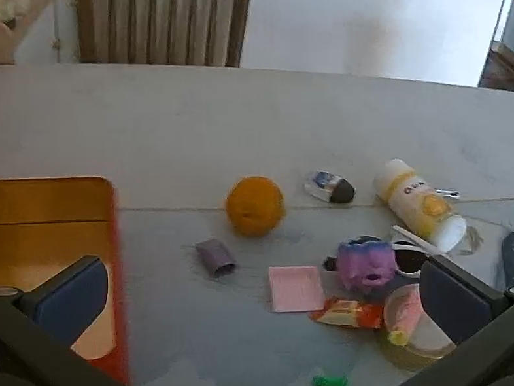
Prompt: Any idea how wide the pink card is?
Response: roughly 4.3 centimeters

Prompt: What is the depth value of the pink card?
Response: roughly 39.6 centimeters

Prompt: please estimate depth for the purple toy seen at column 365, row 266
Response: roughly 38.3 centimeters

